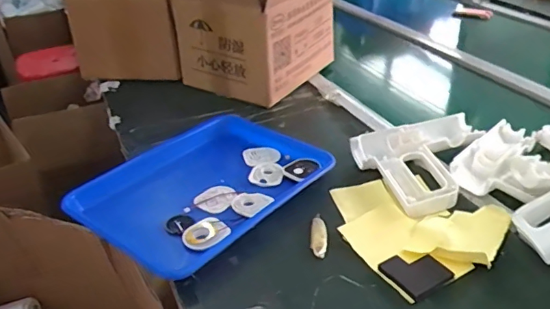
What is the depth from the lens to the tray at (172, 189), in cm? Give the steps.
Opposite edges: (62, 208), (335, 162)
Physical size across the view ≈ 40.8 cm
Size in pixels = √((335 - 62)² + (208 - 162)²) = 277 px
Focal length ≈ 500 px
Distance from the camera = focal length × physical size / size in pixels = 500 × 40.8 / 277 = 73.6 cm
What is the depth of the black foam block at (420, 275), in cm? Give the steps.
Opposite edges: (378, 266), (453, 276)
Physical size across the view ≈ 8.7 cm
Size in pixels = √((453 - 378)² + (276 - 266)²) = 76 px
Distance from the camera = focal length × physical size / size in pixels = 500 × 8.7 / 76 = 57.2 cm
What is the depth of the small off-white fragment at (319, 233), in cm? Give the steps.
Opposite edges: (319, 213), (318, 258)
Physical size across the view ≈ 5.7 cm
Size in pixels = √((319 - 318)² + (258 - 213)²) = 45 px
Distance from the camera = focal length × physical size / size in pixels = 500 × 5.7 / 45 = 63.3 cm
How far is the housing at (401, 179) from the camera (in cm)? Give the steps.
Opposite edges: (354, 160), (484, 133)
Physical size across the view ≈ 19.7 cm
Size in pixels = √((484 - 354)² + (160 - 133)²) = 133 px
Distance from the camera = focal length × physical size / size in pixels = 500 × 19.7 / 133 = 74.1 cm
